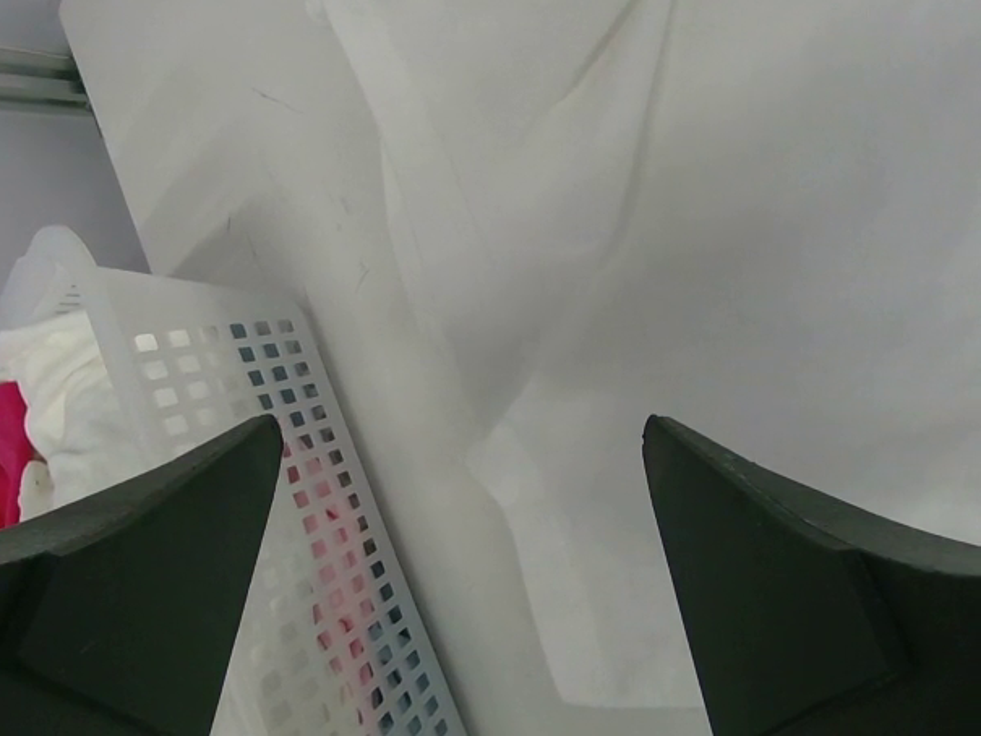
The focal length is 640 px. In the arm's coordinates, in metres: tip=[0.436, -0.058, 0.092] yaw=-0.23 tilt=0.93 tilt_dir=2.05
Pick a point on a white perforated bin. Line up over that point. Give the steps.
White perforated bin: at (334, 658)
Spot straight below the gripper: (618, 366)
Gap right in the image ≈ -0.080 m
Gap up in the image ≈ -0.115 m
Image right, in the arm's axes = (cos(yaw), sin(yaw)) = (cos(-0.23), sin(-0.23)) = (0.974, -0.228)
Image up, in the arm's axes = (-sin(yaw), cos(yaw)) = (0.228, 0.974)
Move = gap right × image right + gap up × image up = -0.080 × (0.974, -0.228) + (-0.115) × (0.228, 0.974) = (-0.104, -0.094) m
Goal = tip + move = (0.436, -0.058) + (-0.104, -0.094) = (0.332, -0.152) m
Distance to move = √((-0.104)² + (-0.094)²) = 0.140 m
Lined up before moving (within 0.02 m)? 0.140 ≥ 0.02, so no
